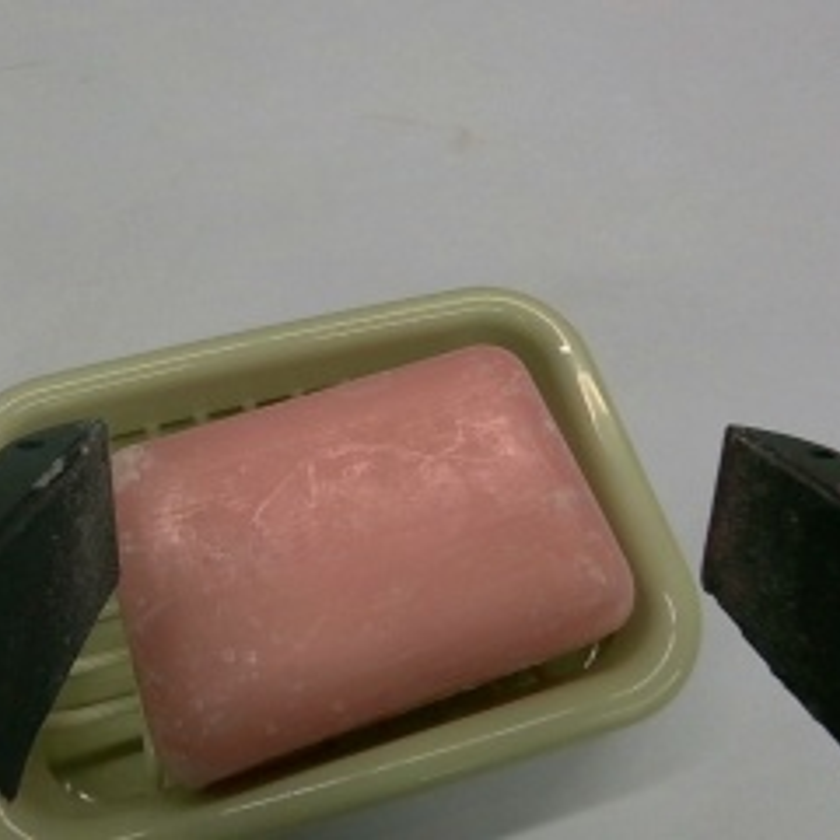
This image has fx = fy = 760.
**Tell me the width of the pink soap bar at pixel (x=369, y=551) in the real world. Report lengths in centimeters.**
5.1cm.

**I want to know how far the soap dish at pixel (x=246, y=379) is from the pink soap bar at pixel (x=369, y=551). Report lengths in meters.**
0.049m.

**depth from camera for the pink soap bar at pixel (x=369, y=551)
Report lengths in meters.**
0.117m.

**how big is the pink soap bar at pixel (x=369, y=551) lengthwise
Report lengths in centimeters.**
7.5cm.

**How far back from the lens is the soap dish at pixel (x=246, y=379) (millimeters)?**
150mm.

